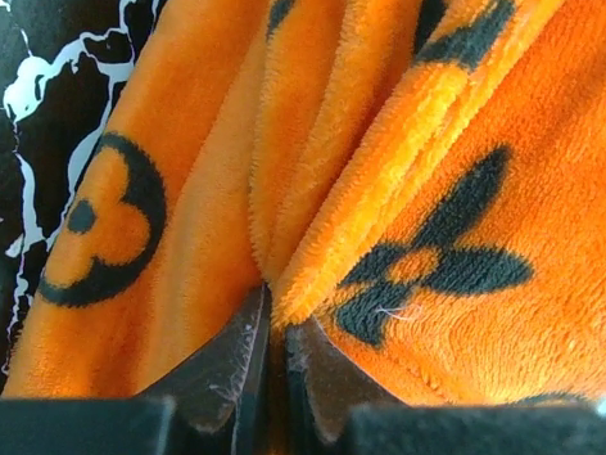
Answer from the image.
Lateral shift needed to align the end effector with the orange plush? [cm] right by 5.6
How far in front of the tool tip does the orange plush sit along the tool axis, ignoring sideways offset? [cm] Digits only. 3.0
